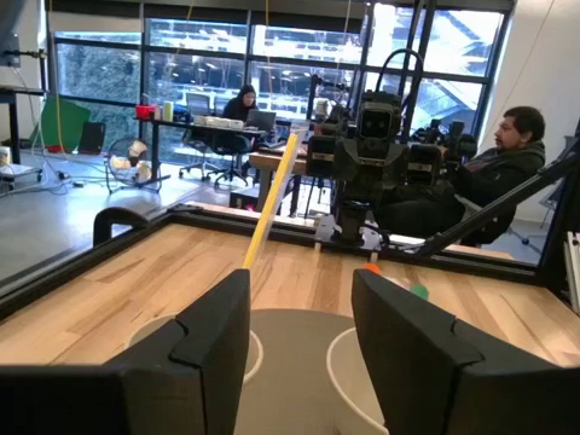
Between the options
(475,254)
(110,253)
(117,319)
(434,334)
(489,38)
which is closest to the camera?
(434,334)

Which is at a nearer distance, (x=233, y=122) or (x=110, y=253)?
(x=110, y=253)

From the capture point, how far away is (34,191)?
147.72 inches

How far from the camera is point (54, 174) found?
13.776 ft

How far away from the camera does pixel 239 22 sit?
14.085 feet

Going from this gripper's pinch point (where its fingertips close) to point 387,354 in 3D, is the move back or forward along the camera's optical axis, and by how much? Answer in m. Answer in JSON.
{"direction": "back", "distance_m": 0.026}

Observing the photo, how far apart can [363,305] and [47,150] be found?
5408 millimetres

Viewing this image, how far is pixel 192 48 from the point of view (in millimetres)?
4427

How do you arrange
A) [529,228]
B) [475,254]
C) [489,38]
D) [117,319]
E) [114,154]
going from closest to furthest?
[117,319], [475,254], [529,228], [489,38], [114,154]

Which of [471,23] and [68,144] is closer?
[471,23]

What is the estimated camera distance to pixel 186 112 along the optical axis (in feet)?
13.331

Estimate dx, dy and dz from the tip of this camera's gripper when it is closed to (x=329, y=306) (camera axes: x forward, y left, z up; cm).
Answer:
(44.0, -5.0, -10.4)

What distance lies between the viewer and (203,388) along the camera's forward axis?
0.190ft

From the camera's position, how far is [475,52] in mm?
3976

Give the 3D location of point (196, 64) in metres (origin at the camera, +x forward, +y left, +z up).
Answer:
(4.445, 1.083, 1.753)

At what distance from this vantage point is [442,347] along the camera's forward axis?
6.5 centimetres

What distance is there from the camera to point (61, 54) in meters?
4.683

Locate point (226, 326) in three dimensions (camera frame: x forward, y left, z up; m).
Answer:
(0.072, 0.012, -0.020)

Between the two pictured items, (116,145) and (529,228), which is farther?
(116,145)

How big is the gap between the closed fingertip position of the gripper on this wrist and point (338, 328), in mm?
409

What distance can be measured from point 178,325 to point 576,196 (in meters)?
0.793

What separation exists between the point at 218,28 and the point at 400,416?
4.849 m

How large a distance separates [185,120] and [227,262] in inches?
146.74

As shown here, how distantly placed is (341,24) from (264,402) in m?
4.397

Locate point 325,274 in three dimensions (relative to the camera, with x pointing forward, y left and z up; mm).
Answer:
(658, -58, -96)

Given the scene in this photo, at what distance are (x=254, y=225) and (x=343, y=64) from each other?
3789 millimetres

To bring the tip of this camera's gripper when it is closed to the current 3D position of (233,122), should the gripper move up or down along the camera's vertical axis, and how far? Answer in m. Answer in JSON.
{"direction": "up", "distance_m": 0.924}
